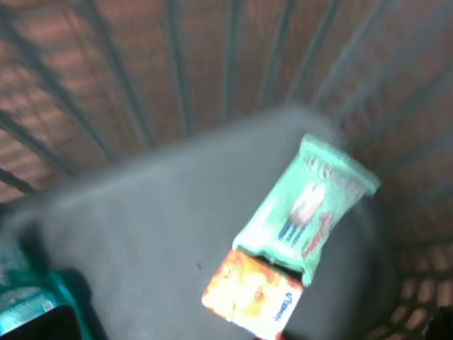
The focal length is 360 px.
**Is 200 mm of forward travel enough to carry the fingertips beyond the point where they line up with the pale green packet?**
No

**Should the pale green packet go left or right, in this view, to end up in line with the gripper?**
Left

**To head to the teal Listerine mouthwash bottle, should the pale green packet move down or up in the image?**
Down

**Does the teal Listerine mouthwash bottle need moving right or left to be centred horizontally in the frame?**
Right

